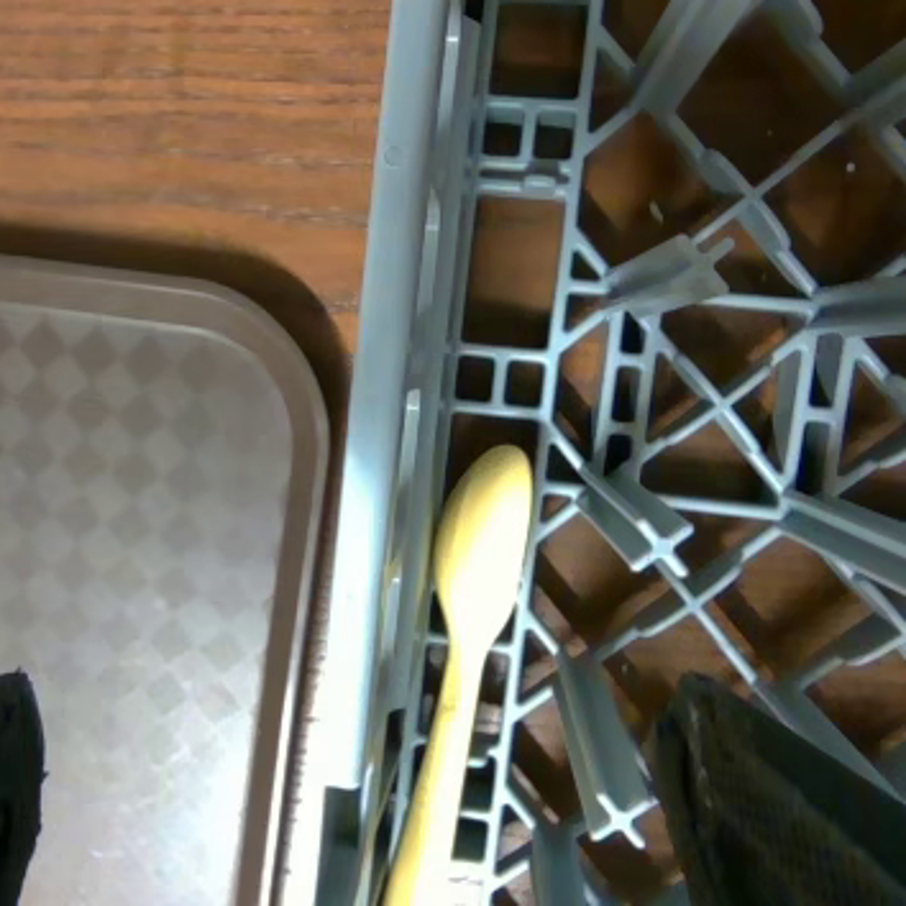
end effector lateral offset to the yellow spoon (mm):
right: 36
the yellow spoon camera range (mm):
215
